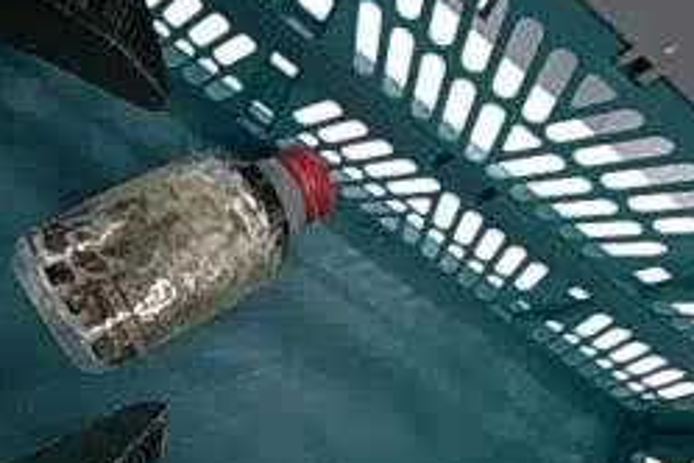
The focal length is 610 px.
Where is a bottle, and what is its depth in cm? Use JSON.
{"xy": [140, 263], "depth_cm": 21.7}
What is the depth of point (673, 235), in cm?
22.1
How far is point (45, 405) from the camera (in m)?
0.266
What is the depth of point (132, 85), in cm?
19.8
